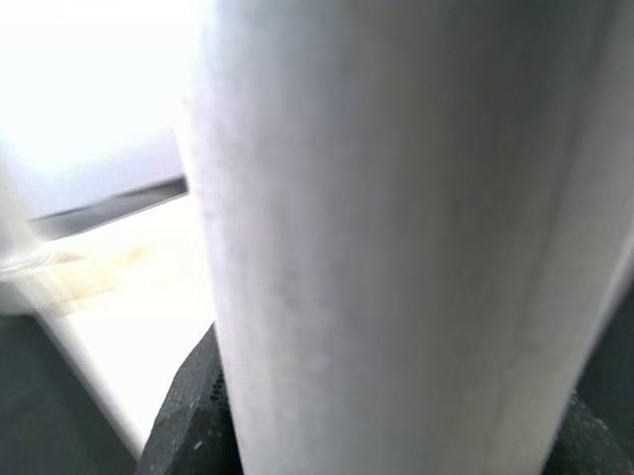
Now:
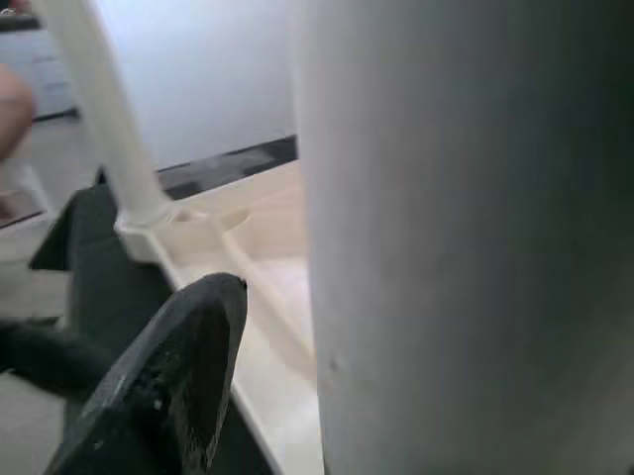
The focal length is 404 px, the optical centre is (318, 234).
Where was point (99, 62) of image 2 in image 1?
out of view
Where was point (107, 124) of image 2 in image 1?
out of view
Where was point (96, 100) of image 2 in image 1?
out of view
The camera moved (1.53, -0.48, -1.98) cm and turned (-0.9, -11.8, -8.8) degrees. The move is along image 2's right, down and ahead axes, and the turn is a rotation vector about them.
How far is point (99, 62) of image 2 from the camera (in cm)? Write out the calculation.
In image 1: out of view, so can't triangulate
Depth by eye ≈ 30.4 cm
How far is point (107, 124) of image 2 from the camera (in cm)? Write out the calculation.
In image 1: out of view, so can't triangulate
Depth by eye ≈ 32.4 cm
